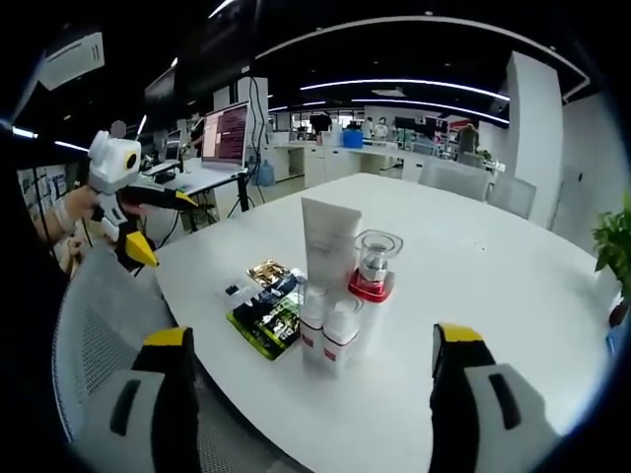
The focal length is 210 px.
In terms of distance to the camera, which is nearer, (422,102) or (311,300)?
(311,300)

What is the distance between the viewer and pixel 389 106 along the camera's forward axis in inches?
178.12

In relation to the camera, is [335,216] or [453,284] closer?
[335,216]

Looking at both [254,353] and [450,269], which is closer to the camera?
[254,353]

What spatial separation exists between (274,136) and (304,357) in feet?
12.286

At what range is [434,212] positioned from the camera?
644 millimetres

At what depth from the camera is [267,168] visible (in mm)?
3258

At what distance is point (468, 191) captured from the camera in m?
0.916

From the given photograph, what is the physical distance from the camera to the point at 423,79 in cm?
299.2

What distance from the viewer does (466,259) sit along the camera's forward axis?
394mm

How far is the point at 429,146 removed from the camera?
2.745 m

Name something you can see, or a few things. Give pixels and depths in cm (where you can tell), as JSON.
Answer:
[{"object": "grey mesh chair", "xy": [100, 345]}, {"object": "tall white squeeze tube", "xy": [330, 242], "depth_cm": 18.4}]

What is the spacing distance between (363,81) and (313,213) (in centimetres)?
514.9

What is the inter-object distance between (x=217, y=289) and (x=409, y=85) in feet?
17.656

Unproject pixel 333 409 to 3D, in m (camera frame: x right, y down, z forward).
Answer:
(0.021, 0.187, 0.167)

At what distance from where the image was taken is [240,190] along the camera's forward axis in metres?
0.820

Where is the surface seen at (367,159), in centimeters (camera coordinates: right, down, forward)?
(80.5, -117.9, 293.4)

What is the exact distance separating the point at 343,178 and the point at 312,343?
935mm
